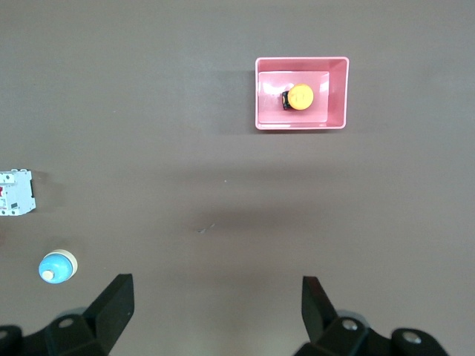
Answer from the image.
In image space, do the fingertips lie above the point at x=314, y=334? yes
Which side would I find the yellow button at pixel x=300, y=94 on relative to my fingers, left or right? right
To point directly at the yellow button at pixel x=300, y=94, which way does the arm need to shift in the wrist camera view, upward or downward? up
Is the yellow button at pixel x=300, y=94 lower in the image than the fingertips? no
